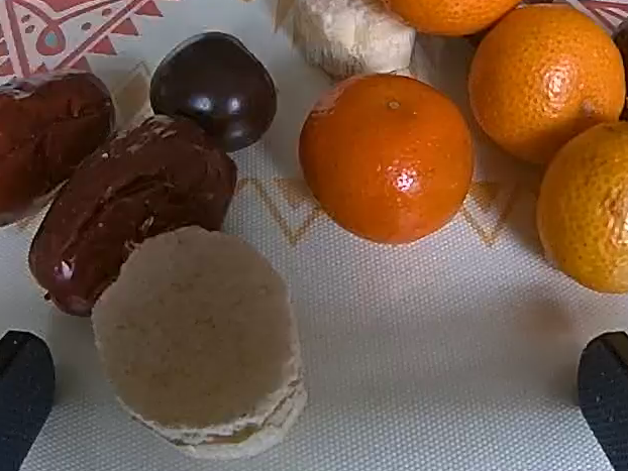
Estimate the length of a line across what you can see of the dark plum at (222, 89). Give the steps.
Physical size ≈ 2.8 cm
Opposite edges: (165, 58), (273, 118)
Size in the image = √((273 − 165)² + (118 − 58)²) = 124 px
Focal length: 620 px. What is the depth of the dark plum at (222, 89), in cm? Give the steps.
Depth = focal length × physical size ÷ size in the image = 620 × 2.8 ÷ 124 = 14.0 cm
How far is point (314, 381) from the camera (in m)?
0.11
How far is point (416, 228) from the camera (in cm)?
11.6
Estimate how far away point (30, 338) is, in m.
0.10
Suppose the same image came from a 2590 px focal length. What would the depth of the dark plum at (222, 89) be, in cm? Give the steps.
Depth = focal length × physical size ÷ size in the image = 2590 × 2.8 ÷ 124 = 58.5 cm
